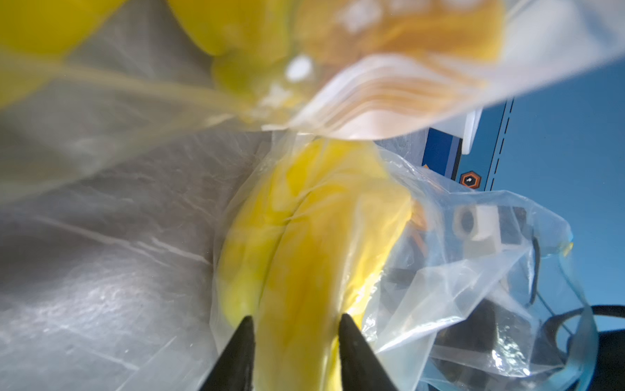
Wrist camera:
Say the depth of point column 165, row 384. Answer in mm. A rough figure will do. 133 millimeters
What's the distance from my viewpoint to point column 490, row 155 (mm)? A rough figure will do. 599 millimeters
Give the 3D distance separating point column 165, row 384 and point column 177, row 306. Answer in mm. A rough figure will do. 46 millimeters
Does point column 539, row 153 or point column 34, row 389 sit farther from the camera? Point column 539, row 153
